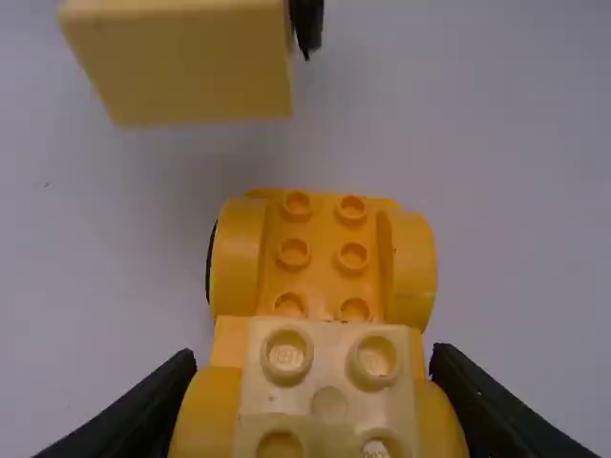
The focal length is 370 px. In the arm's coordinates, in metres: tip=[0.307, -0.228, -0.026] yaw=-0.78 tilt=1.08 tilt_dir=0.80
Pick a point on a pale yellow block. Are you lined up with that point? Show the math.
Pale yellow block: pixel (329, 383)
Spot straight below the gripper: (315, 367)
Gap right in the picture ~ 0.003 m
Gap up in the picture ~ -0.010 m
Picture right, in the arm's axes = (cos(yaw), sin(yaw)) = (cos(-0.78), sin(-0.78)) = (0.711, -0.703)
Picture up, in the arm's axes = (-sin(yaw), cos(yaw)) = (0.703, 0.711)
Move = gap right * picture right + gap up * picture up = 0.003 * (0.711, -0.703) + (-0.010) * (0.703, 0.711) = (-0.005, -0.009) m
New position = tip + move = (0.307, -0.228) + (-0.005, -0.009) = (0.302, -0.237) m
Distance to move = sqrt((-0.005)**2 + (-0.009)**2) = 0.010 m
Lined up (within 0.02 m)? 0.010 < 0.02, so yes
